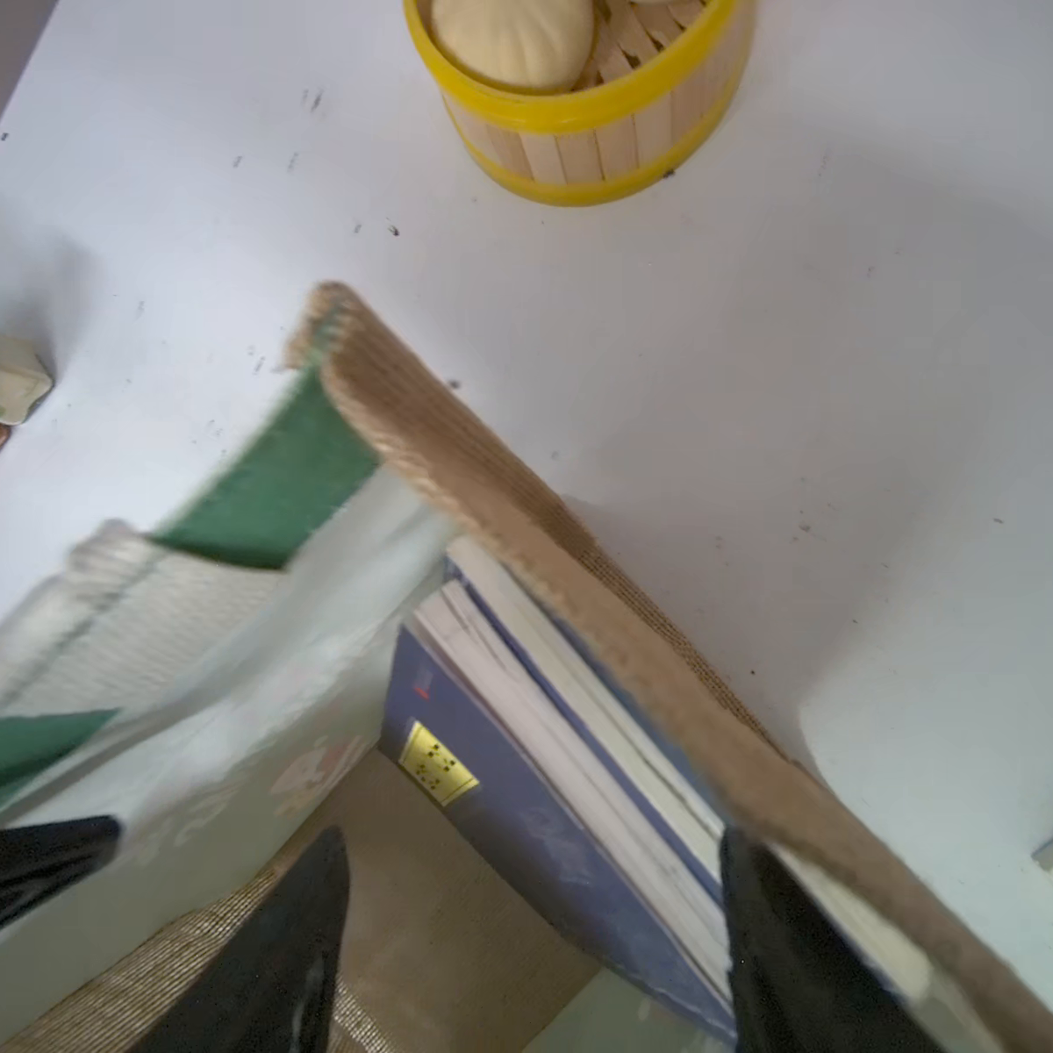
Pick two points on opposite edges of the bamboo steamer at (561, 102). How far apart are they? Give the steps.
Actual span ≈ 13.8 cm
Edges: (445, 102), (729, 102)
Apparent span = 729 − 445 = 284 px
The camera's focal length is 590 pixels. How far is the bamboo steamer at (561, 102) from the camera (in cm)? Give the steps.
Depth = focal length × actual span ÷ apparent span = 590 × 13.8 ÷ 284 = 28.7 cm
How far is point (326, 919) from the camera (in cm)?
8.6
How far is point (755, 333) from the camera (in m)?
0.291
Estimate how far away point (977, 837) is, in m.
0.255
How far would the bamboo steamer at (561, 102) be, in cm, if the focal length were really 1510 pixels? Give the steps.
Depth = focal length × actual span ÷ apparent span = 1510 × 13.8 ÷ 284 = 73.4 cm
